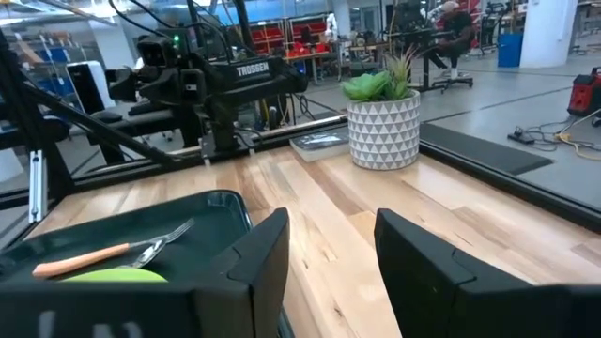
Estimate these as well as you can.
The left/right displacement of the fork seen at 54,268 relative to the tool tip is 32.6 centimetres left.
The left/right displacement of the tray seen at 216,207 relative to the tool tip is 15.7 centimetres left.
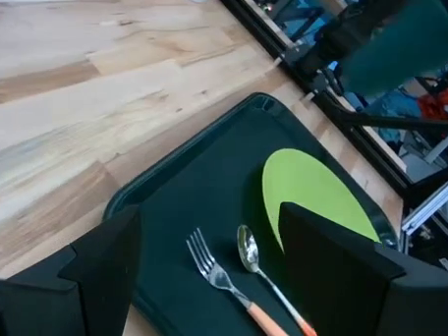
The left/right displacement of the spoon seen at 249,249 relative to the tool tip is 6.1 centimetres right.
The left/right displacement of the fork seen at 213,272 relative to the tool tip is 2.2 centimetres right.
